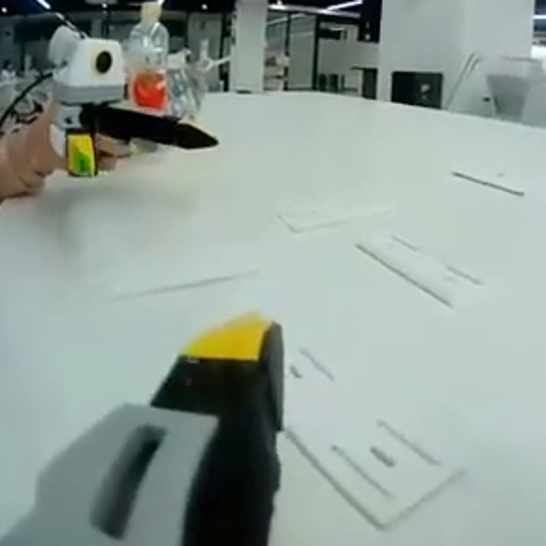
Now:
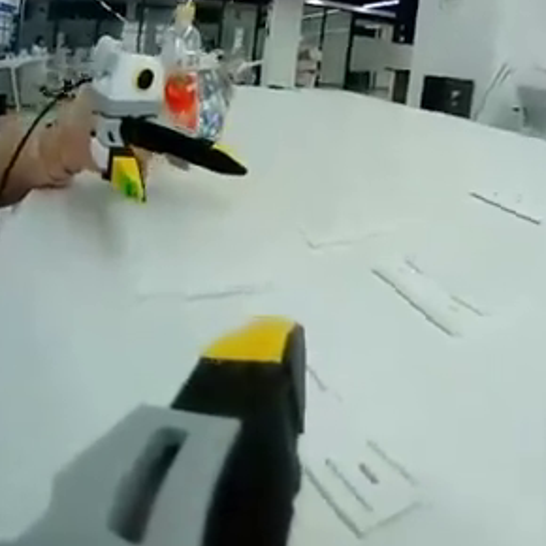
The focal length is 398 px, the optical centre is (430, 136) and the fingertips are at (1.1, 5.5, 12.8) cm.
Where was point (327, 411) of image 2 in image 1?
[326, 393]
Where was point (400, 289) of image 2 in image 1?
[390, 264]
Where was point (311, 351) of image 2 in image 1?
[292, 343]
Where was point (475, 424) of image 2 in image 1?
[488, 393]
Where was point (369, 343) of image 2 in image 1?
[364, 320]
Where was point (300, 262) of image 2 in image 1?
[281, 247]
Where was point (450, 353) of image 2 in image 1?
[450, 322]
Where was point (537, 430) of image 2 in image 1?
out of view
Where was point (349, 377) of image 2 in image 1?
[345, 356]
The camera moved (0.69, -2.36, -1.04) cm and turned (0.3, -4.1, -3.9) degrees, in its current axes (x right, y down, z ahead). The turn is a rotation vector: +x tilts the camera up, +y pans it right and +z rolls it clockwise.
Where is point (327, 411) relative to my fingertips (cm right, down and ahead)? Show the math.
Match in image 1: (326, 393)
Lens distortion: too large to triangulate
Depth by eye ≈ 15.7 cm
Right of the camera ≈ -5.0 cm
Down from the camera ≈ 13.5 cm
Offset = (right, down, depth) − fingertips = (-5.0, 13.5, 15.7) − (1.1, 5.5, 12.8) = (-6.1, 8.0, 2.9) cm
Between the fingers? no
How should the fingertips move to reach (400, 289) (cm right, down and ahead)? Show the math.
Match in image 1: (390, 264)
Lens distortion: too large to triangulate
Depth by eye ≈ 28.5 cm
Right of the camera ≈ -2.3 cm
Down from the camera ≈ 11.5 cm
Offset = (right, down, depth) − fingertips = (-2.3, 11.5, 28.5) − (1.1, 5.5, 12.8) = (-3.4, 6.0, 15.7) cm
Between the fingers? no
